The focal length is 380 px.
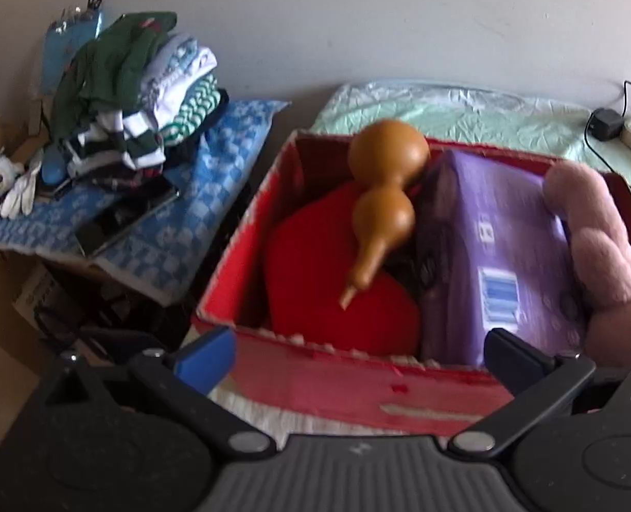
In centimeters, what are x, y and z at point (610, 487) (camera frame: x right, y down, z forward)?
(4.4, 3.8, 3.8)

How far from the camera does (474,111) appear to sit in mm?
540

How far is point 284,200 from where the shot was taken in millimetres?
303

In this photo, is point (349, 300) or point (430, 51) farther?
point (430, 51)

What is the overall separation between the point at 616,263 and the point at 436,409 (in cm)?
12.9

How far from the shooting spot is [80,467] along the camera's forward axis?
4.9 centimetres

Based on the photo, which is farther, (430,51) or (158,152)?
(430,51)

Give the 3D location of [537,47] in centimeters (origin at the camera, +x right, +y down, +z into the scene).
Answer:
(35.1, -34.0, 47.7)

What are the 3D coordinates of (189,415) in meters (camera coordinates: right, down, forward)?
(-0.027, 0.033, 0.071)

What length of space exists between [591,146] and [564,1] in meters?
0.241

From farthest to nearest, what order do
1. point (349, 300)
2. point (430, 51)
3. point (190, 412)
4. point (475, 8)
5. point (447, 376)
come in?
point (430, 51), point (475, 8), point (349, 300), point (447, 376), point (190, 412)

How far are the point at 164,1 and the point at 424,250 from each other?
2.394ft

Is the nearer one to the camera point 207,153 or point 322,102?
point 207,153

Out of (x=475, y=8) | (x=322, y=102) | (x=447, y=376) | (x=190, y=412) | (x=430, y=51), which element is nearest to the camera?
(x=190, y=412)

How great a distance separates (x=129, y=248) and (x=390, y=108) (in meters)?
0.426

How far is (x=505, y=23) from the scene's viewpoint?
47.1cm

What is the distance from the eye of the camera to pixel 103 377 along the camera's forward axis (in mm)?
86

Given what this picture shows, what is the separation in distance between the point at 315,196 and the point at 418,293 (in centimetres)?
15.4

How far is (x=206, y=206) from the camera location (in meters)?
0.475

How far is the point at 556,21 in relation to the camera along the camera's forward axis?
43.2 centimetres

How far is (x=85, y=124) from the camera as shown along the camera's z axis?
0.447m

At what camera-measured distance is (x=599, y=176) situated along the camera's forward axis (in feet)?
0.614

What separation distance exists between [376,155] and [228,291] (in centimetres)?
12.6
